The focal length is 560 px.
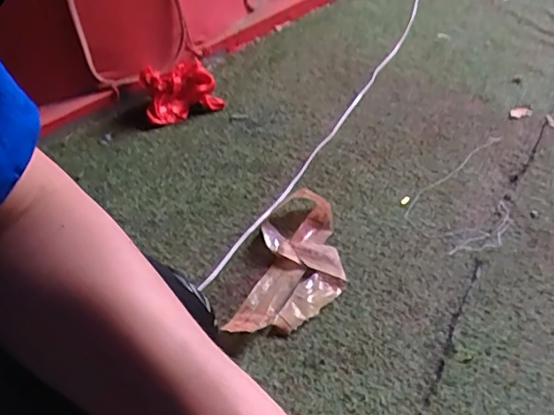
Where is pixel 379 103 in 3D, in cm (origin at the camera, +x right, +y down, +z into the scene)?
(26.1, -26.5, 143.1)

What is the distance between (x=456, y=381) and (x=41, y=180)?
0.679 meters

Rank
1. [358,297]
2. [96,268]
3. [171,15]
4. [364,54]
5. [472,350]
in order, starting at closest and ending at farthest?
[96,268] < [472,350] < [358,297] < [171,15] < [364,54]

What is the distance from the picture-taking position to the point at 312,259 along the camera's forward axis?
38.51 inches

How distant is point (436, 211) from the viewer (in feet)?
3.554

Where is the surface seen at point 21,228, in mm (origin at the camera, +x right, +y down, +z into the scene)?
(-126, 10, 277)

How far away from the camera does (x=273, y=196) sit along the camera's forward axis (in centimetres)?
113.1

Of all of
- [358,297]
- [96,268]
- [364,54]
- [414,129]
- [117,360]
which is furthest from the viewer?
[364,54]

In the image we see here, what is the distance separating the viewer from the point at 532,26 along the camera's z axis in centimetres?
166.6

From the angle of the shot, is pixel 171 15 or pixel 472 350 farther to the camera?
pixel 171 15

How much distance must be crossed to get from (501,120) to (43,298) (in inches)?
48.86

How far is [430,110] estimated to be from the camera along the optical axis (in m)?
1.378

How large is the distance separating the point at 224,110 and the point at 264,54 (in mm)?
320

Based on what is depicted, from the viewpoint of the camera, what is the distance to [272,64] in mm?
1574

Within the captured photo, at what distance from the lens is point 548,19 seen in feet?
5.545

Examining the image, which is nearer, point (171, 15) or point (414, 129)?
point (414, 129)

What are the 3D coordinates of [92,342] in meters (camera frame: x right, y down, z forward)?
(-0.081, 0.059, 0.246)

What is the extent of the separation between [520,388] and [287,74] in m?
1.022

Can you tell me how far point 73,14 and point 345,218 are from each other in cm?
78.5

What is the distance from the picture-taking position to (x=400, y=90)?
144.8 cm

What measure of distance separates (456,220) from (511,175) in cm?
18.7

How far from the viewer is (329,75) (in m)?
1.525

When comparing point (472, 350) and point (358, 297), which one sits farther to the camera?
point (358, 297)
